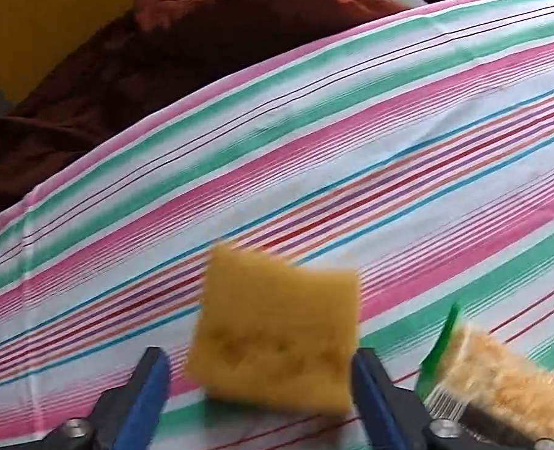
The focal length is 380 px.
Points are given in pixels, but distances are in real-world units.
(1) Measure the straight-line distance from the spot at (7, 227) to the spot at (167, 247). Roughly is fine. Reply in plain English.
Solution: About 7in.
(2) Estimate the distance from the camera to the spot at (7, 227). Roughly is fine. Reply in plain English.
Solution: I'd estimate 11in.
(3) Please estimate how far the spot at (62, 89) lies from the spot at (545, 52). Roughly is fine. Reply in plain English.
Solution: Somewhere around 26in.
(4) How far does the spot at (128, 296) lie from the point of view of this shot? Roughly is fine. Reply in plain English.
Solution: 8in.
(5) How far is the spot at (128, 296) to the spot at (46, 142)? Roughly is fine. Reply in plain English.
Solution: Somewhere around 15in.
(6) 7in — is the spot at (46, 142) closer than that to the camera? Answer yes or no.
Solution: No
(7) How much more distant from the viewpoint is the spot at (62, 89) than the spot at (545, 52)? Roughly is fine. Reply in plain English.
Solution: Approximately 13in.
